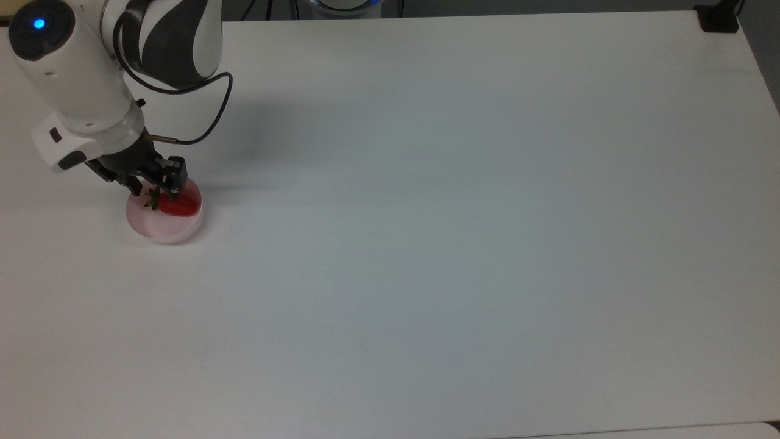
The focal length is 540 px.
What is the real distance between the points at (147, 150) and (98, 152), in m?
0.073
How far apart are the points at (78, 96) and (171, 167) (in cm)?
19.9
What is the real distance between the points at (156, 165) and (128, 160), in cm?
5.0
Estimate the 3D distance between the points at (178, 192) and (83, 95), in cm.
27.5
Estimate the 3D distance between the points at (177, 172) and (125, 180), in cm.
9.3
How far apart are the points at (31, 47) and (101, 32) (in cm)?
8.7
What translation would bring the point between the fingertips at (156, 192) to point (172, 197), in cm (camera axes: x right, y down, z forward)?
3.2, 0.8, -1.6
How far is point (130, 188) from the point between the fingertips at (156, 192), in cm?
4.0
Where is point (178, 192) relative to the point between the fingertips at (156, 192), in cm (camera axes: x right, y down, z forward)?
4.1, 0.0, -1.8
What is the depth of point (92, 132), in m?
0.646
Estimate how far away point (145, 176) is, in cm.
77.7
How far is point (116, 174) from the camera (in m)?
0.820
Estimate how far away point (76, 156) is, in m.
0.663
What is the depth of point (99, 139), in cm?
65.6
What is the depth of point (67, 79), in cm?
56.7
